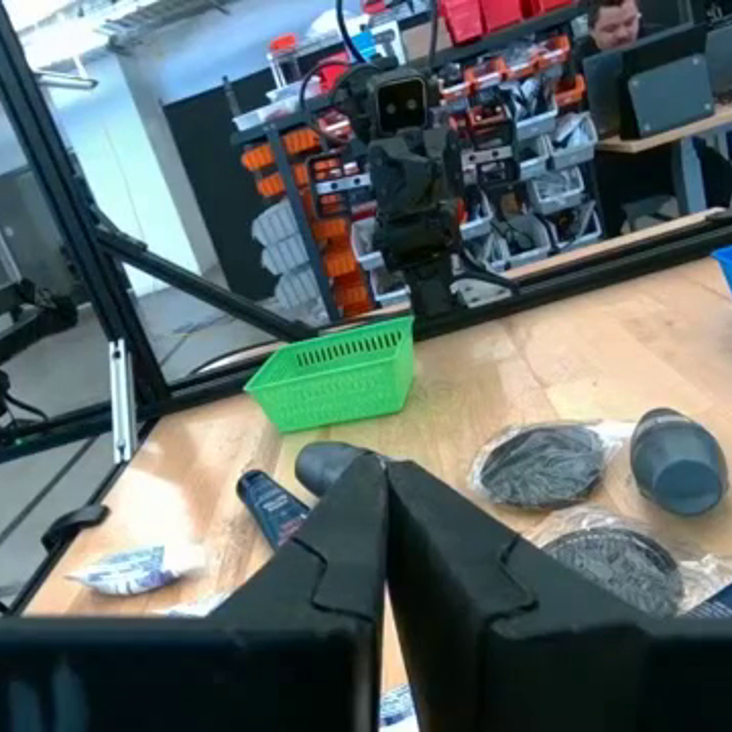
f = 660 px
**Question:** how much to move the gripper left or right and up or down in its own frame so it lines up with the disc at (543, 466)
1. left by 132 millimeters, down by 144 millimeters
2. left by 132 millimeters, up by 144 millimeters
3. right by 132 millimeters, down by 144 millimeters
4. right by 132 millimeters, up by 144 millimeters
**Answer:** 3.

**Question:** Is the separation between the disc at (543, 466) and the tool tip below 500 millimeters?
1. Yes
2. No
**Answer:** 1.

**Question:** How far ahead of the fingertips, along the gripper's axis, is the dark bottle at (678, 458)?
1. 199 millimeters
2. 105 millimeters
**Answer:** 1.

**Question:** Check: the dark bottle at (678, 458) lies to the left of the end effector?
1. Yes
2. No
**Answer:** 2.

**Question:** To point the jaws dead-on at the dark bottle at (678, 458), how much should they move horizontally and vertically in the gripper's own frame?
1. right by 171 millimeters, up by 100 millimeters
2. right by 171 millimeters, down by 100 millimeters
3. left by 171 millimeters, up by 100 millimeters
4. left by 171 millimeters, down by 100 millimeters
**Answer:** 2.

